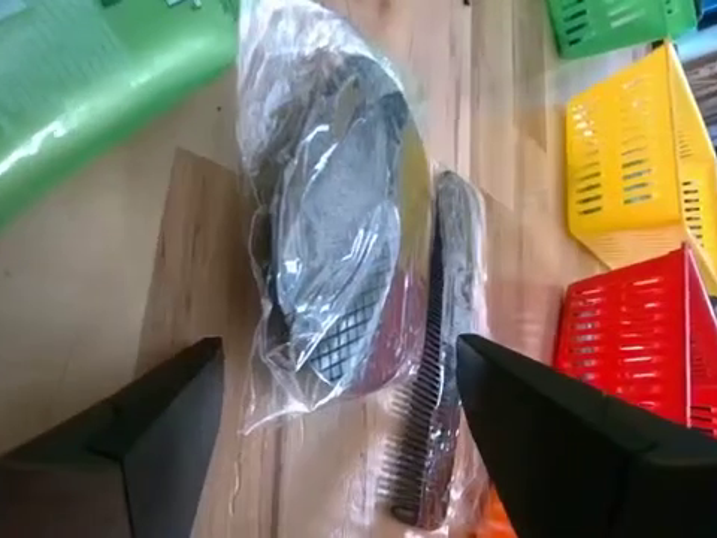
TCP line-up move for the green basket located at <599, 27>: Right by 17 centimeters, up by 9 centimeters
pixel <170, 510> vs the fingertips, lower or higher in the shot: Lower
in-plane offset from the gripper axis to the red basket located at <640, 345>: Right by 15 centimeters, down by 6 centimeters
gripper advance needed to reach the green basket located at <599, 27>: 22 centimeters
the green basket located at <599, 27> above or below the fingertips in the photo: Above
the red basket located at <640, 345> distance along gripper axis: 10 centimeters
